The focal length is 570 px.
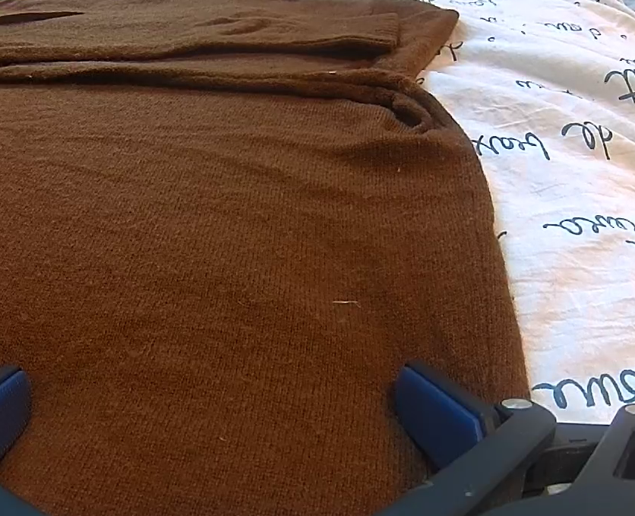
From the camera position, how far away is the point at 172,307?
0.151m

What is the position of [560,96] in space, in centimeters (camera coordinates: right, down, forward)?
(12.6, -7.9, 26.2)

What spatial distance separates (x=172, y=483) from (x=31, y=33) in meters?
0.311

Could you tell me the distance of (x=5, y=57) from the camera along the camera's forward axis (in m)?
0.272

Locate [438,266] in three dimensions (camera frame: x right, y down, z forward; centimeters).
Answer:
(3.7, 0.3, 17.0)

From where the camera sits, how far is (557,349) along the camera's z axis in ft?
0.477

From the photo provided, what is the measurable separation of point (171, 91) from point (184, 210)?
9.9 centimetres

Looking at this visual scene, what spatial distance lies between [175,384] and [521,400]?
0.262 ft

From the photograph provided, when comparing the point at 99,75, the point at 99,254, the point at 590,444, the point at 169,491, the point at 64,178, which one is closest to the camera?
the point at 590,444

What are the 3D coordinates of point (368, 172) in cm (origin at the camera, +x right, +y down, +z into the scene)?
(1.9, -3.2, 20.9)

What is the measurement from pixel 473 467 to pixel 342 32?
28.4 centimetres

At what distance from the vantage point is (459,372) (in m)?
0.140

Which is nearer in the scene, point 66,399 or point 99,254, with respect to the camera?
point 66,399

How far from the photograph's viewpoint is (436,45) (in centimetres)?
30.9

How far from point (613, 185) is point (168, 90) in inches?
7.98

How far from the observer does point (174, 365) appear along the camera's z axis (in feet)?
0.446

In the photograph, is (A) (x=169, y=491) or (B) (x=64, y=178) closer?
(A) (x=169, y=491)

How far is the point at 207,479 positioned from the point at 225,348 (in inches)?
1.48

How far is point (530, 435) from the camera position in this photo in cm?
8.4

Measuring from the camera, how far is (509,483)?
0.075 metres

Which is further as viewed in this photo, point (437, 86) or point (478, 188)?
point (437, 86)

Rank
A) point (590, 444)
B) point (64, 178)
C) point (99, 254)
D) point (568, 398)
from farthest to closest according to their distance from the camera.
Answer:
point (64, 178)
point (99, 254)
point (568, 398)
point (590, 444)

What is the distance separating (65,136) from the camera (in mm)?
216
